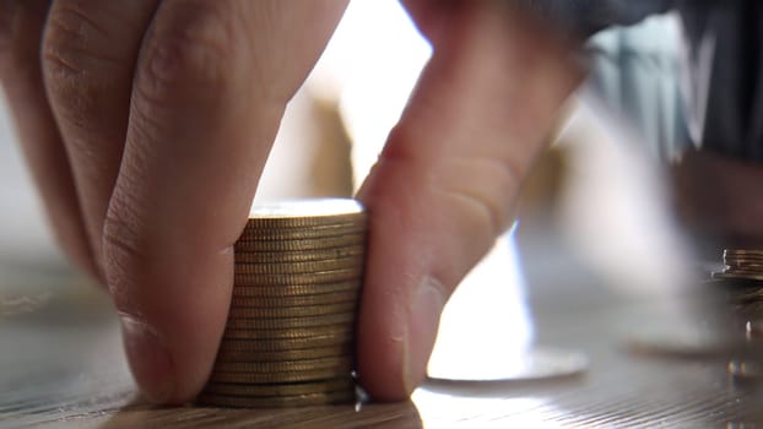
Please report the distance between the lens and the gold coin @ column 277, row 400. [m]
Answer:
0.216 meters
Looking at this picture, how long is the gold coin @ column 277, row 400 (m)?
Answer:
0.023 meters
